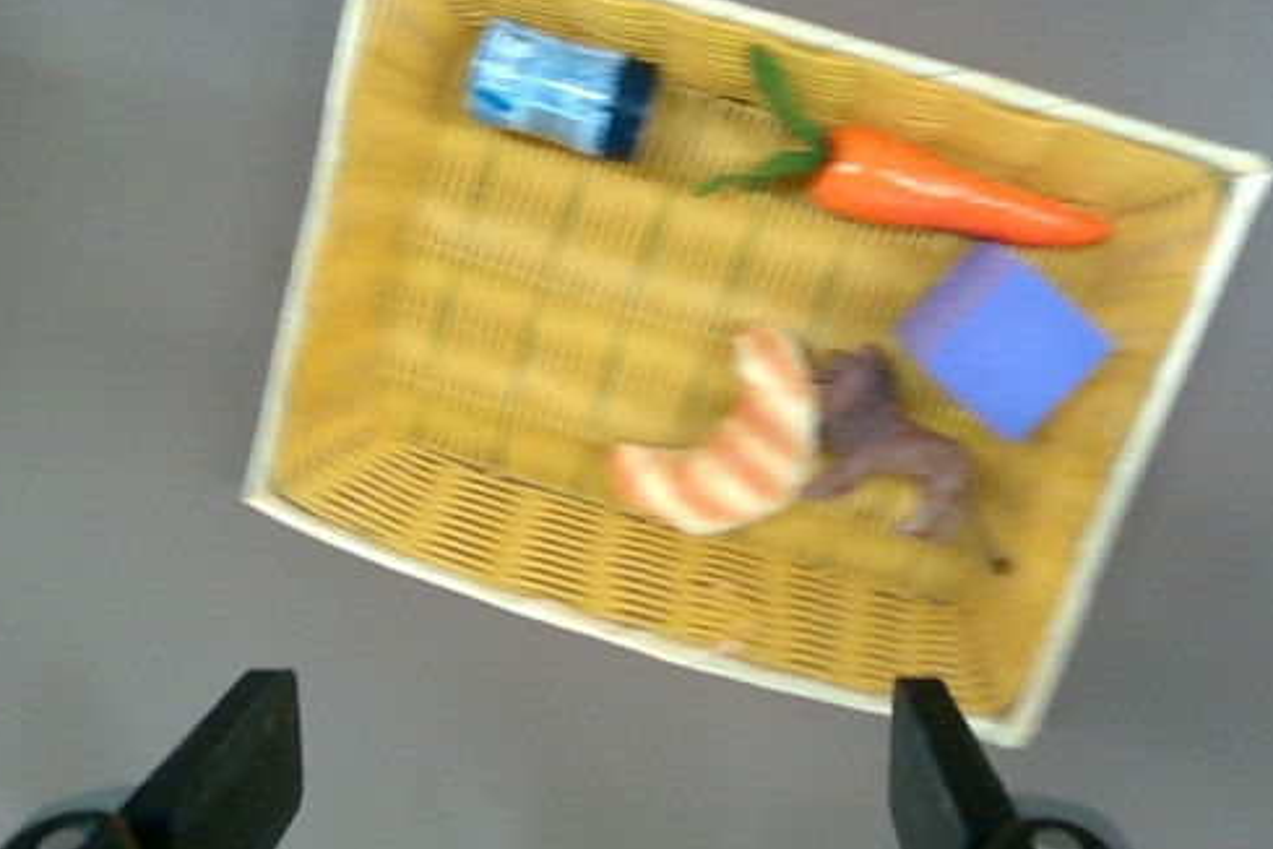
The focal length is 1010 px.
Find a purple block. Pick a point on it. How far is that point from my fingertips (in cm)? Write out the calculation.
Where the fingertips would meet: pixel (606, 699), depth ~ 16.4 cm
Purple block: pixel (993, 329), depth ~ 43.9 cm
Ahead = object depth - fingertip depth = 43.9 - 16.4 = 27.5 cm
Right of the fingertips ~ 15.0 cm
Down from the fingertips ~ -6.1 cm
Straight-line distance = sqrt(ahead**2 + right**2 + down**2) = sqrt(27.5**2 + 15.0**2 + (-6.1)**2) = 31.9 cm
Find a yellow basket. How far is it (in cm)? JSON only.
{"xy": [514, 303], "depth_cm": 51.0}
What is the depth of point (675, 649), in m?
0.47
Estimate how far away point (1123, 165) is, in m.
0.44
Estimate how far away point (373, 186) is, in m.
0.47
